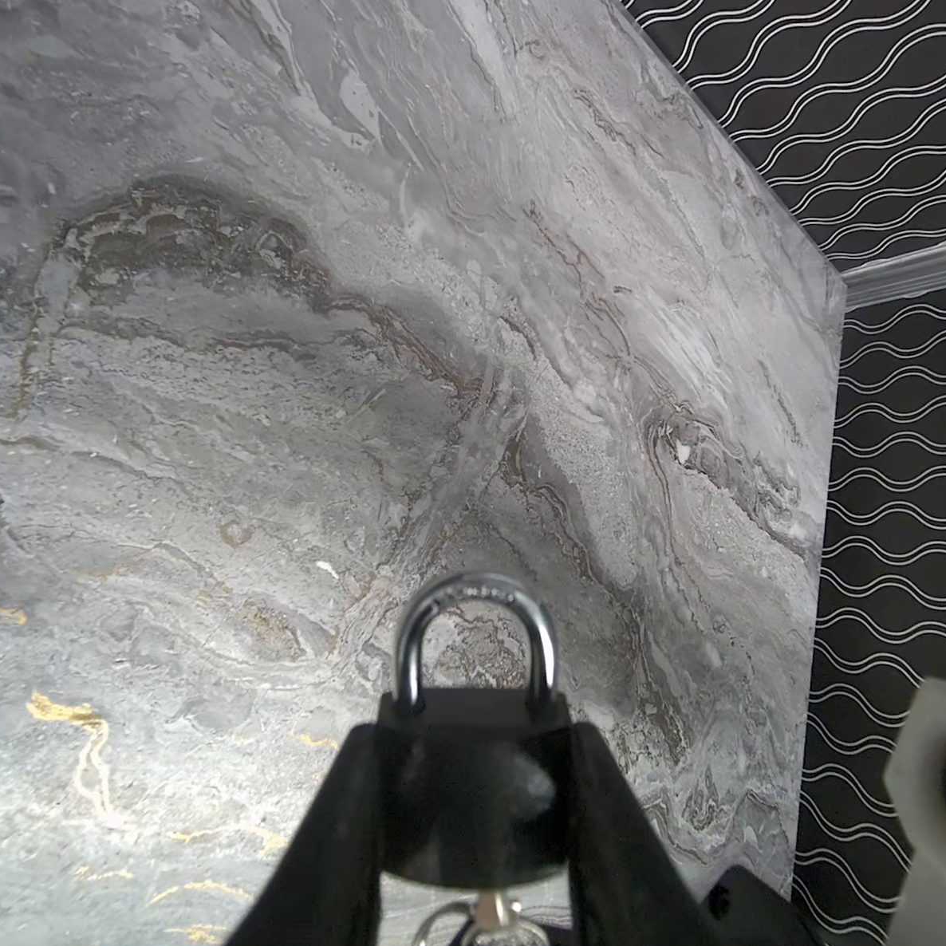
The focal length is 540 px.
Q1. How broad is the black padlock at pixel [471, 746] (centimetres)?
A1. 3 centimetres.

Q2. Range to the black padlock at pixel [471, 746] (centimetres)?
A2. 8 centimetres.

